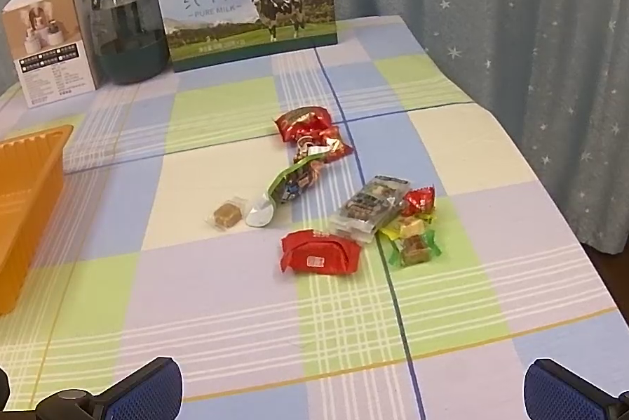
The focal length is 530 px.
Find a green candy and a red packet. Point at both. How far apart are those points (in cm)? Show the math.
Green candy: at (414, 250), depth ≈ 42.1 cm
Red packet: at (320, 253), depth ≈ 42.1 cm
Gap across the image ≈ 7.5 cm
Depth gap = 42.1 − 42.1 = 0.0 cm
Distance = √(gap across the image² + depth gap²) = √(7.5² + 0.0²) = 7.5 cm
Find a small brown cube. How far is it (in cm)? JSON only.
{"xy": [227, 215], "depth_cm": 48.1}
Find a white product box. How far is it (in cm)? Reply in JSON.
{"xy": [49, 43], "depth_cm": 70.8}
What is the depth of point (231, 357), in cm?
36.8
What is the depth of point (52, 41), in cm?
70.8
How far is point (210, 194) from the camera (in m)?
0.53
